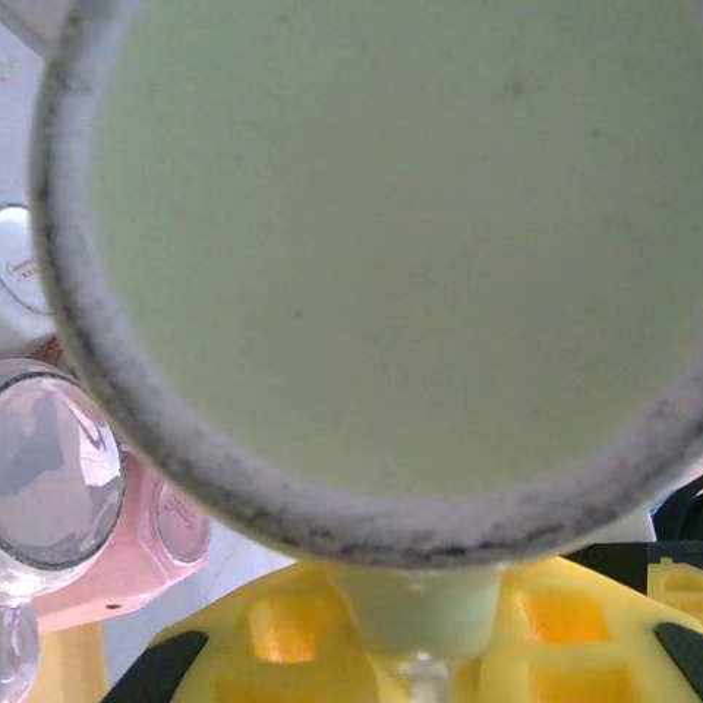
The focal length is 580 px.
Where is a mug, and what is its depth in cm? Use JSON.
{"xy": [37, 482], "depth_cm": 20.0}
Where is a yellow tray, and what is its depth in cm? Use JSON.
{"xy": [71, 677], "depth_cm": 32.6}
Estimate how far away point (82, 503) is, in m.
0.22
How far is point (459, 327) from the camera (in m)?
0.05
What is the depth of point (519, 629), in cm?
6.6
